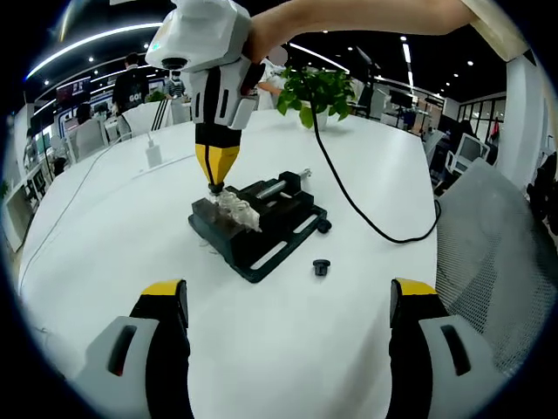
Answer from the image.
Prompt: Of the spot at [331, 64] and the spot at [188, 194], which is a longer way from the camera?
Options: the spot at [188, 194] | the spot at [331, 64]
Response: the spot at [331, 64]

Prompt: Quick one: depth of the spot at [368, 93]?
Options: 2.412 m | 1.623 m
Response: 1.623 m

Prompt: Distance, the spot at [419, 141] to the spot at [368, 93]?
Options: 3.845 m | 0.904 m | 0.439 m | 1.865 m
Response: 0.904 m

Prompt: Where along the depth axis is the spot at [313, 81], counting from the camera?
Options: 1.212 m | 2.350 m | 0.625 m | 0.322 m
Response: 0.625 m

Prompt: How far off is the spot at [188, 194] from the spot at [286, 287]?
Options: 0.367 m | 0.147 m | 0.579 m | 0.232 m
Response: 0.232 m

